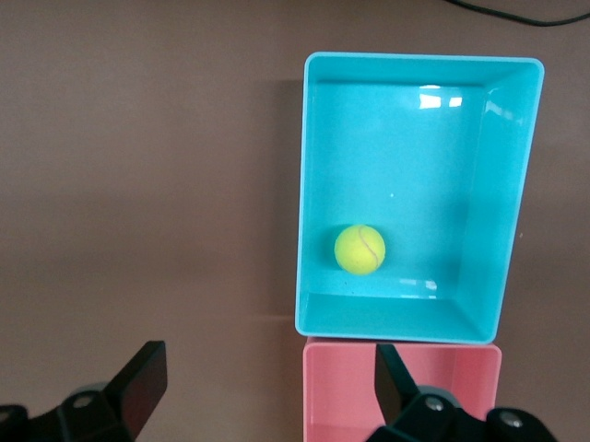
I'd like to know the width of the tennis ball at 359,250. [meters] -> 0.066 m.
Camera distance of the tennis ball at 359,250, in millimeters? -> 444 mm.
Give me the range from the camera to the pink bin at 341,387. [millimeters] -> 561 mm.
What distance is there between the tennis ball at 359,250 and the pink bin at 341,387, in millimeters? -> 254 mm.
